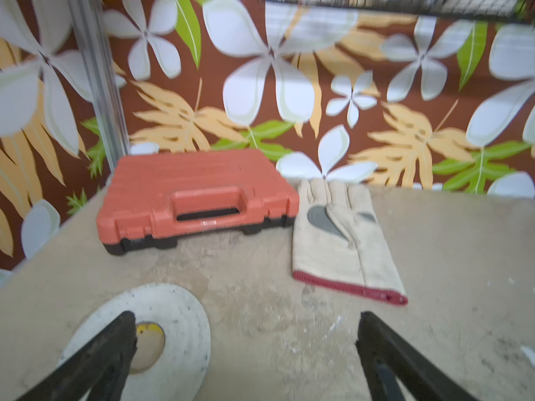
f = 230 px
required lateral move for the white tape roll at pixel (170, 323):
left
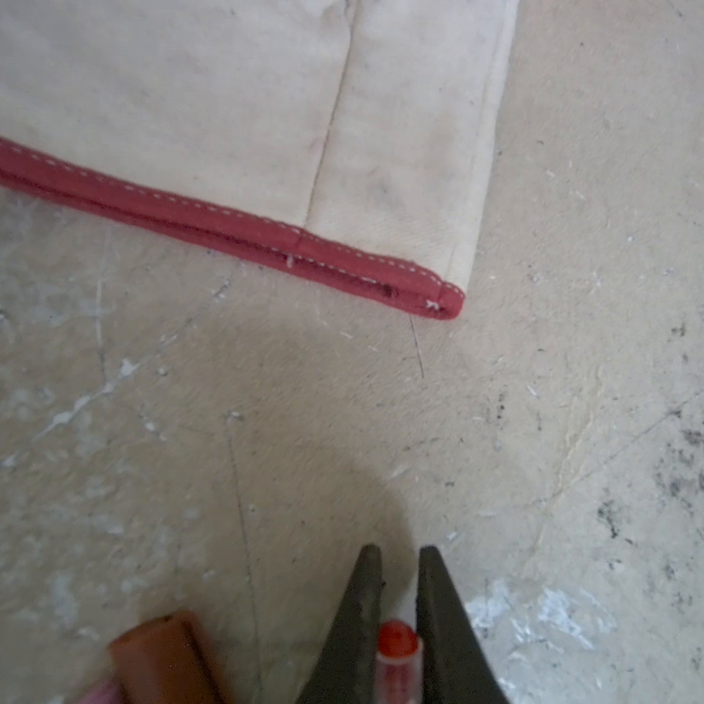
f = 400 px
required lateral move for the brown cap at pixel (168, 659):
left
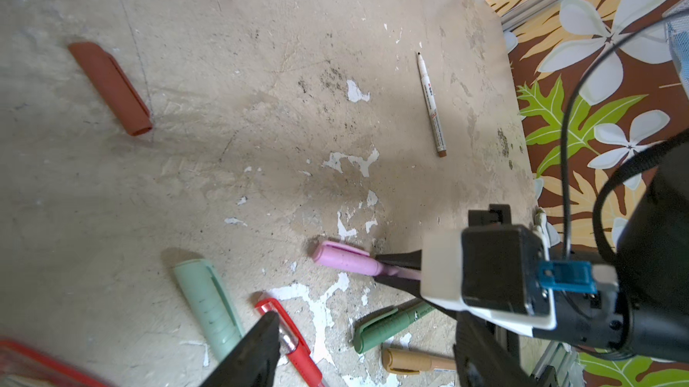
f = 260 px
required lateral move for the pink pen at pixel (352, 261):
left
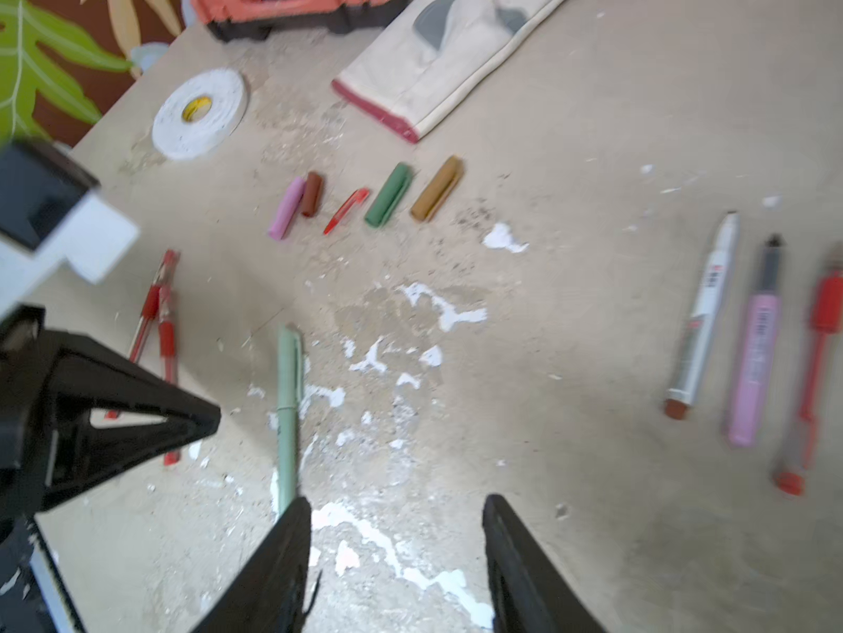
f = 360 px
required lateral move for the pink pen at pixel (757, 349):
right
